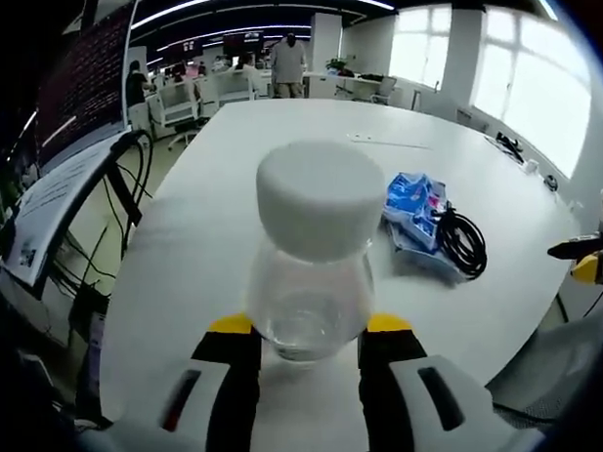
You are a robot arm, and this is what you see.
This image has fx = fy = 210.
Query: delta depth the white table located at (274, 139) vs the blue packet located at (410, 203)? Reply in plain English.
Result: The gap is 21.3 centimeters.
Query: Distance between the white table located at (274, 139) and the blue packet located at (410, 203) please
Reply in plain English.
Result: 36.7 centimeters or so.
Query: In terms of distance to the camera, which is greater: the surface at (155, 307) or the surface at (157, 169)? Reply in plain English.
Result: The farther one is the surface at (157, 169).
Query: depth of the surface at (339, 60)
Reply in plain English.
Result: Roughly 284.6 centimeters.
